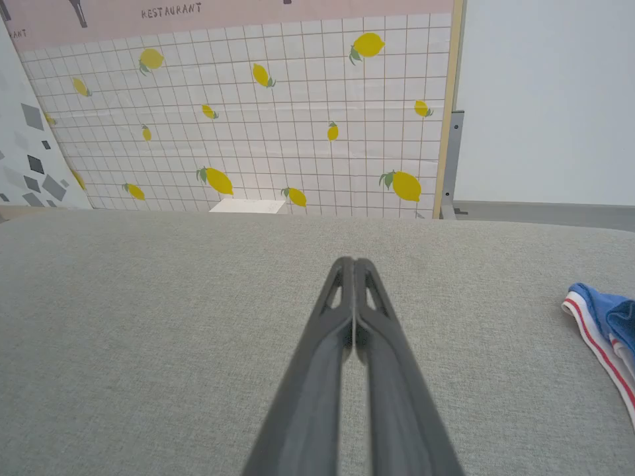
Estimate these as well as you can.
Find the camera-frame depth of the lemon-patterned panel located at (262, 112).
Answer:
about 91.9 cm
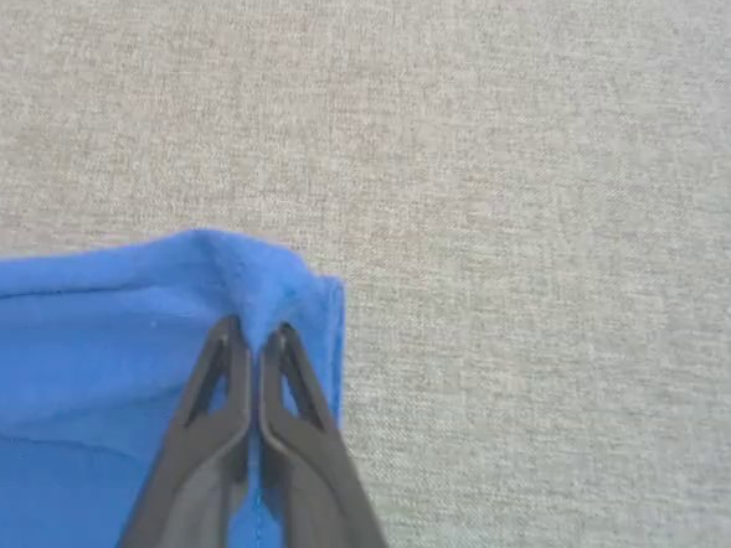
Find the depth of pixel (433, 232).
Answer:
about 17.6 cm
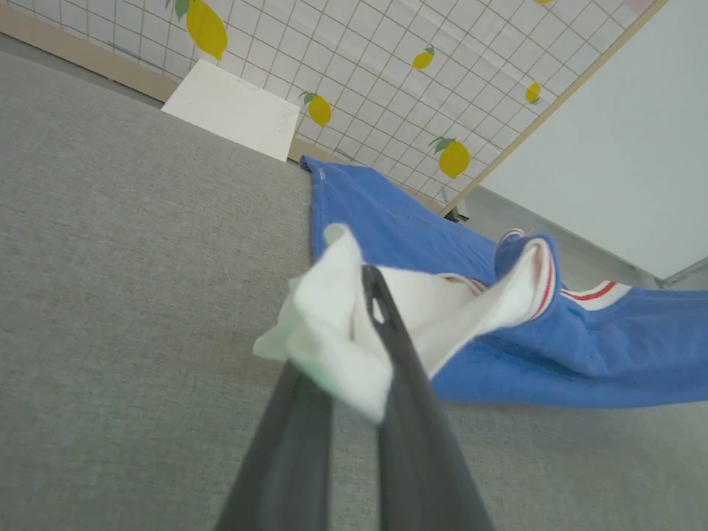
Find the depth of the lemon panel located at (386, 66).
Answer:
about 69.6 cm
